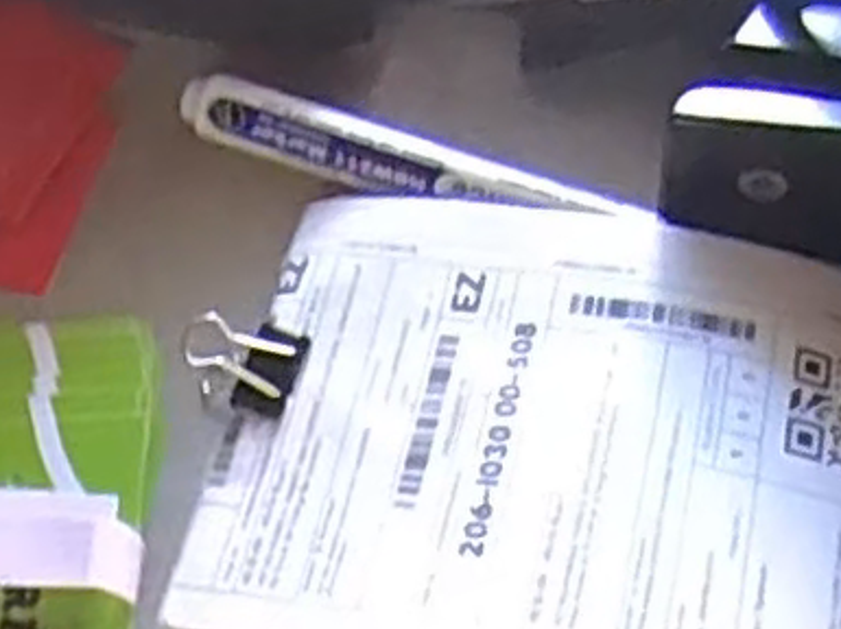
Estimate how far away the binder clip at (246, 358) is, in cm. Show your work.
Opposite edges: (182, 343), (299, 380)
Real span ≈ 2.6 cm
Apparent span = √((299 − 182)² + (380 − 343)²) = 123 px
Focal length ≈ 1340 px
Distance from the camera = focal length × real span / apparent span = 1340 × 2.6 / 123 = 28.3 cm
